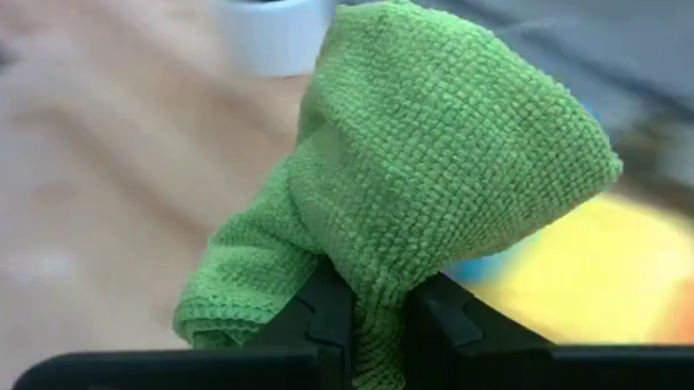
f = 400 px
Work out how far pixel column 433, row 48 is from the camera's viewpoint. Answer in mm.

82 mm

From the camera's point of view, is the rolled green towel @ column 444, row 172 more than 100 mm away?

No

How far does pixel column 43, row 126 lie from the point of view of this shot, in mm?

332 mm

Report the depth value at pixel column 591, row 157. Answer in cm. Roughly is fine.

8 cm

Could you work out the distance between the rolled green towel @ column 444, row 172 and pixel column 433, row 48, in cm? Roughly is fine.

3 cm

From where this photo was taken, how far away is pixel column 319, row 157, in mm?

91 mm

